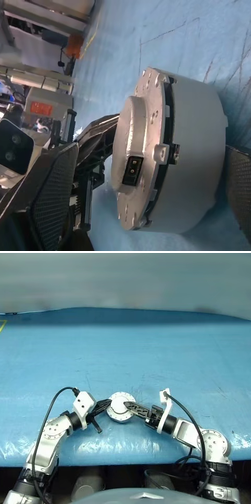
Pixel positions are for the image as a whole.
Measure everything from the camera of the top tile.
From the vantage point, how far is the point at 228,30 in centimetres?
12.3

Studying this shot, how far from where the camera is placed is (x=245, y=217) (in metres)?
0.076

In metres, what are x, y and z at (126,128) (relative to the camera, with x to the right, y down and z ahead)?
(0.001, 0.002, 0.106)

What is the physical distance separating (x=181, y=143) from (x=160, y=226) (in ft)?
0.146

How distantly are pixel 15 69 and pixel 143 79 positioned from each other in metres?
0.956

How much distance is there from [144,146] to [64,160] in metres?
0.036

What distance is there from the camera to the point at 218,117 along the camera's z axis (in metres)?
0.092

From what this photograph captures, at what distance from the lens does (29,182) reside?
0.214 ft

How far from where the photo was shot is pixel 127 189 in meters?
0.107

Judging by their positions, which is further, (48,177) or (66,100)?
(66,100)

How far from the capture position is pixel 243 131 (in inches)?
3.96

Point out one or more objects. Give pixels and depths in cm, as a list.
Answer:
- motor housing (193, 157): 8.6 cm
- lid (138, 157): 9.4 cm

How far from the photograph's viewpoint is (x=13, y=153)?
163 millimetres

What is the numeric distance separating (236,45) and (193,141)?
0.221 ft

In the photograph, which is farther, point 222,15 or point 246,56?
point 222,15

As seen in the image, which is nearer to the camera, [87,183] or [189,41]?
[189,41]

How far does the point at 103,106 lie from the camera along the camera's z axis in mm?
352

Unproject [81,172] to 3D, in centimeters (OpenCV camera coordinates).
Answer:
(-3.7, 4.0, 17.4)
